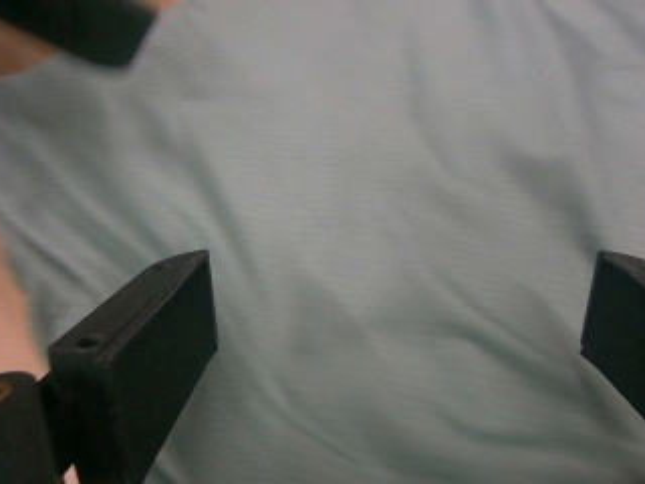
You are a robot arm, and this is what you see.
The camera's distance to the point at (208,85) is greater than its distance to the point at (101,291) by 1.4 inches.
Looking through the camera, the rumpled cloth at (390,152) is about 6.6 inches away.
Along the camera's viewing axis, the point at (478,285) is 5.5 inches out.
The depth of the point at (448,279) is 5.6 inches.
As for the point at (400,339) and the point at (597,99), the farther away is the point at (597,99).
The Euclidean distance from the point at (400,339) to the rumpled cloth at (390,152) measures 2.8 inches.
